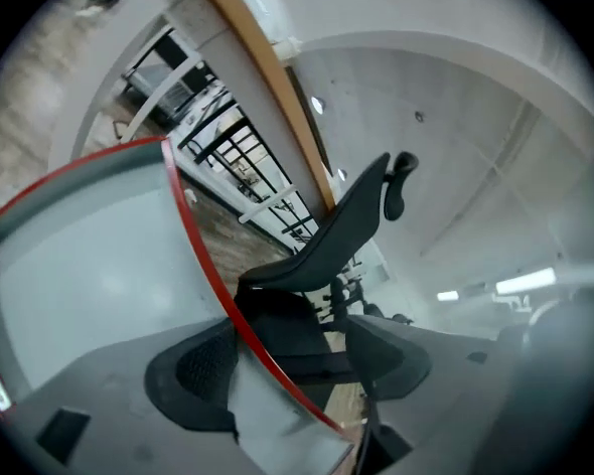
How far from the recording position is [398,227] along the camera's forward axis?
16.954ft

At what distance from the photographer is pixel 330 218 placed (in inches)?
16.08

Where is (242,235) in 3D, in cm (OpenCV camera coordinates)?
(-50.3, -1.6, 134.9)

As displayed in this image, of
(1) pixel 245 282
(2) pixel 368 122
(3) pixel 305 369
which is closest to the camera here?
(3) pixel 305 369

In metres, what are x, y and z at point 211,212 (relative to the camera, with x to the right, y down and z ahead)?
(-0.658, -0.196, 1.083)

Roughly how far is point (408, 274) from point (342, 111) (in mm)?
6002

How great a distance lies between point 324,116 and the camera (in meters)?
5.47

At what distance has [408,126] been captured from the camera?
2.51m

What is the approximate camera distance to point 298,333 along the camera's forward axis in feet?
1.56

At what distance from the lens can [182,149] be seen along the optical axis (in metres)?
0.86

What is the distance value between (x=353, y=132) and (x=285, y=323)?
20.209 feet

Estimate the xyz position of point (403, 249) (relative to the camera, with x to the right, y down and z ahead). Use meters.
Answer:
(3.831, 0.392, 4.878)

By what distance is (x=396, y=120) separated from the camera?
2.71m

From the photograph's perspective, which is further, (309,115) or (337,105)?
(337,105)

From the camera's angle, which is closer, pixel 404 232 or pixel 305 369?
pixel 305 369

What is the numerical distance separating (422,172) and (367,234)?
3.81 m

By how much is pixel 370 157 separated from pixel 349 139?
3.817ft

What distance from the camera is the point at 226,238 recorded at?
1.11 meters

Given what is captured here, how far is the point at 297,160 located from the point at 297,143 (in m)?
0.04

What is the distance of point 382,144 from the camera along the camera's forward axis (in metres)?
3.79

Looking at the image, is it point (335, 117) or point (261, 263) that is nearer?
point (261, 263)

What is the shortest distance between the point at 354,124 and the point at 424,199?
10.674 ft

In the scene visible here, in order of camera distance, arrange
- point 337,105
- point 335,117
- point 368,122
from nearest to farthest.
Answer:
point 368,122
point 337,105
point 335,117
